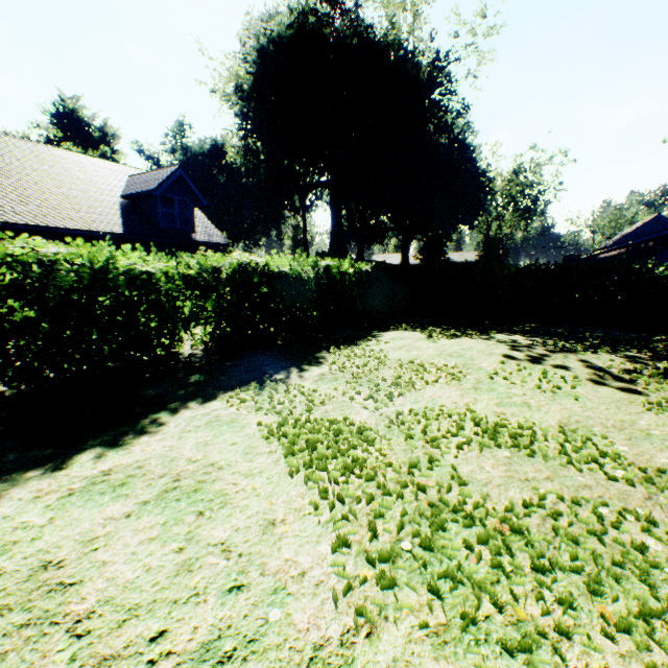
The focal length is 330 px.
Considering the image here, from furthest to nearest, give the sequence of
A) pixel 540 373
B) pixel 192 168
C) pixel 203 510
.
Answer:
1. pixel 192 168
2. pixel 540 373
3. pixel 203 510

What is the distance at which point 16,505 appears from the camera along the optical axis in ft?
9.30

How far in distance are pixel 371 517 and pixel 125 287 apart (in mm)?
4781

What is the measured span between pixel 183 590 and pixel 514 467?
324cm

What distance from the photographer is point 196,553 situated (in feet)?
7.84

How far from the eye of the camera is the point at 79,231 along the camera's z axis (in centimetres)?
1305

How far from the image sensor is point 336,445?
395 cm

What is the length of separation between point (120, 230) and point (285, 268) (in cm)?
1015

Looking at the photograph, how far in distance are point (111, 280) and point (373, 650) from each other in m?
5.47

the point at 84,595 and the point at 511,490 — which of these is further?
the point at 511,490

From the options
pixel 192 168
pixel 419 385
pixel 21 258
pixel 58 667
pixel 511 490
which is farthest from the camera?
pixel 192 168

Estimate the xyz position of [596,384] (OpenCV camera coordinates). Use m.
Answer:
(5.02, 0.97, 6.39)

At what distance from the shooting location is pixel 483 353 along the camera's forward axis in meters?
8.22

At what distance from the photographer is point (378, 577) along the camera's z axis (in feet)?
6.83

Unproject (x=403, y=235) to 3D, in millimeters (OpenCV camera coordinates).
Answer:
(11975, -17017, 57625)

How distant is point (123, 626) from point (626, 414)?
6.52 m

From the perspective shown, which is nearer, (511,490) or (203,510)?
(203,510)

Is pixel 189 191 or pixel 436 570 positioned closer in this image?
pixel 436 570

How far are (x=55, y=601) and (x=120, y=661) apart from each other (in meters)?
0.70

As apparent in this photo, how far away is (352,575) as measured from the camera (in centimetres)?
218

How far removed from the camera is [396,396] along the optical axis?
230 inches

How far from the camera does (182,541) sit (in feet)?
8.19

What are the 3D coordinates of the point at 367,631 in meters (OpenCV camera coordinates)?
(0.19, 1.68, 1.88)
